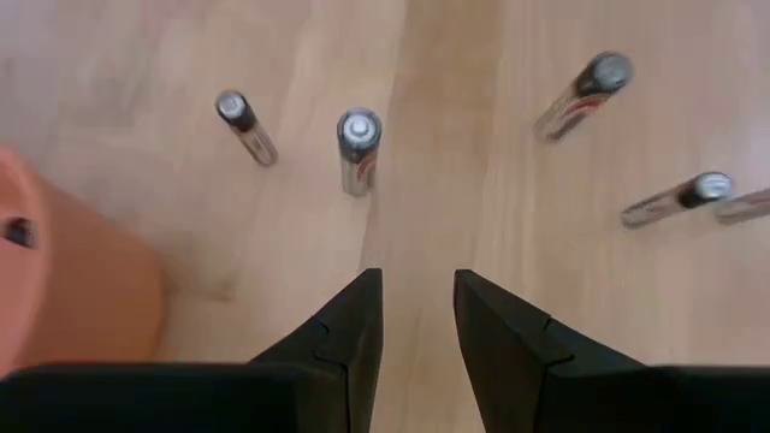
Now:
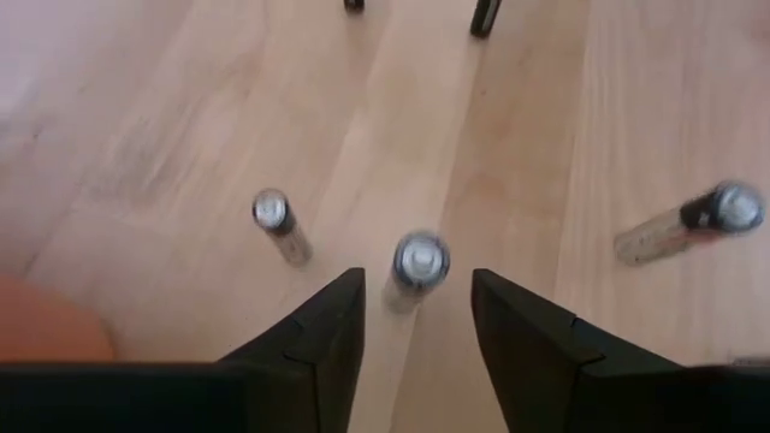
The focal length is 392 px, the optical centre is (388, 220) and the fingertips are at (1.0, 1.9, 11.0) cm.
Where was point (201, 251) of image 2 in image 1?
[181, 162]
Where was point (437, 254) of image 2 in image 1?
[371, 124]
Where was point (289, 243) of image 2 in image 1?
[254, 140]
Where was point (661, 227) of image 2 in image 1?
[562, 101]
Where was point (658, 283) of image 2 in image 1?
[570, 155]
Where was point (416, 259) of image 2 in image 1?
[354, 128]
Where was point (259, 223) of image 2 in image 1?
[223, 116]
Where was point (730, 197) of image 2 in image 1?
[604, 65]
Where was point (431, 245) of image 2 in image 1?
[366, 119]
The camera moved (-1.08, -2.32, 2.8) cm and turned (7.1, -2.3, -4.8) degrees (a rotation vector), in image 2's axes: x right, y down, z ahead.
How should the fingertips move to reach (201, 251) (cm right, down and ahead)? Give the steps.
In image 1: (181, 162)
Lens distortion: small
Corrected for the turn = (181, 162) rotated by (-7.1, 2.3, 4.8) degrees = (207, 196)
Shift in y = 196 - 251 = -55 px
Pixels from centre = 196 - 220 = -24 px
Depth = (focal length * move down - pixels from centre * move ahead) / shift = (392 * (-2.32) - (-24) * 2.8) / (-55) = (-909.44 - (-67.2)) / (-55) = -842.24 / (-55) = 15.3 cm
Right of the camera = (x - centre x) * depth / focal length = (201 - 388) * 15.3 / 392 = -7.3 cm
Down from the camera = (y - centre y) * depth / focal length = (251 - 220) * 15.3 / 392 = 1.2 cm
Offset = (right, down, depth) - fingertips = (-7.3, 1.2, 15.3) - (1.0, 1.9, 11.0) = (-8.3, -0.7, 4.3) cm
Would closing now pinch that exact spot? no
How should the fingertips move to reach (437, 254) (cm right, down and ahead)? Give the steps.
In image 1: (371, 124)
Lens distortion: small
Corrected for the turn = (371, 124) rotated by (-7.1, 2.3, 4.8) degrees = (393, 174)
Shift in y = 174 - 254 = -80 px
Pixels from centre = 174 - 220 = -46 px
Depth = (focal length * move down - pixels from centre * move ahead) / shift = (392 * (-2.32) - (-46) * 2.8) / (-80) = (-909.44 - (-128.8)) / (-80) = -780.64 / (-80) = 9.8 cm
Right of the camera = (x - centre x) * depth / focal length = (437 - 388) * 9.8 / 392 = 1.2 cm
Down from the camera = (y - centre y) * depth / focal length = (254 - 220) * 9.8 / 392 = 0.9 cm
Offset = (right, down, depth) - fingertips = (1.2, 0.9, 9.8) - (1.0, 1.9, 11.0) = (0.2, -1.0, -1.2) cm
Would closing now pinch that exact spot? maybe
